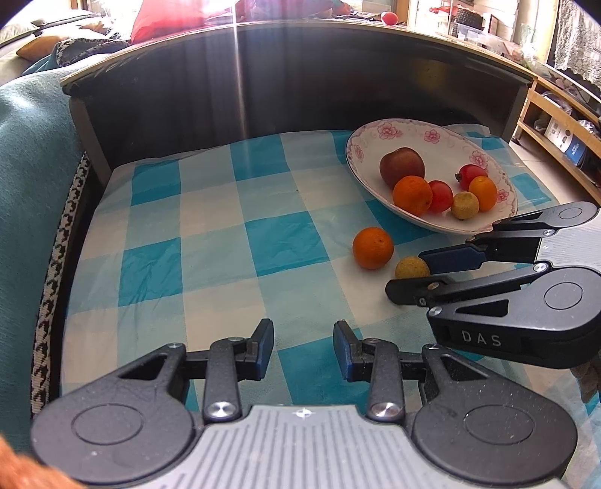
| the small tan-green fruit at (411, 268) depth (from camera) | 7.4 inches |
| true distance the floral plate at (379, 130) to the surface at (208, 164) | 7.5 inches |
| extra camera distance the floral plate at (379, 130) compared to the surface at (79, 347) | 5.1 inches |
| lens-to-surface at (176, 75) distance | 8.1 inches |
